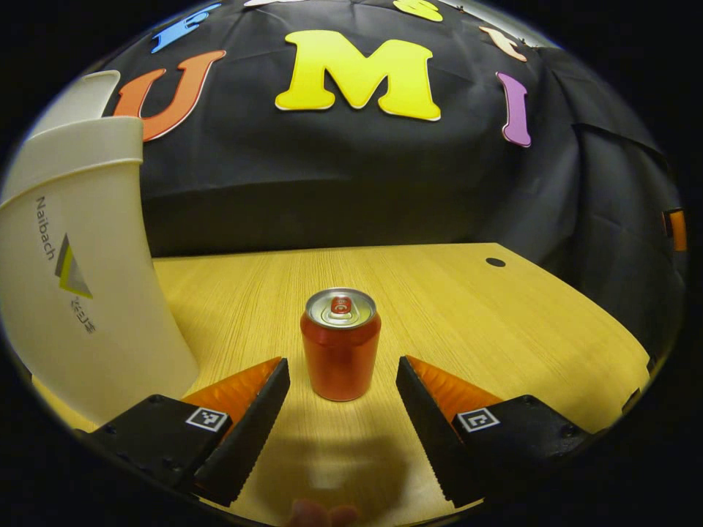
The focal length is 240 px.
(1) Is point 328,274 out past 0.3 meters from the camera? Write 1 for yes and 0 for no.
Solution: 1
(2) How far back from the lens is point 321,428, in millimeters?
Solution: approximately 146 millimeters
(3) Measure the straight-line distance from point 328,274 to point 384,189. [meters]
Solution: approximately 0.23 meters
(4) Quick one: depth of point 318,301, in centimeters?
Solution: approximately 17 centimeters
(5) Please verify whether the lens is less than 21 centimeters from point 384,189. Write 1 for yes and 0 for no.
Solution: 0
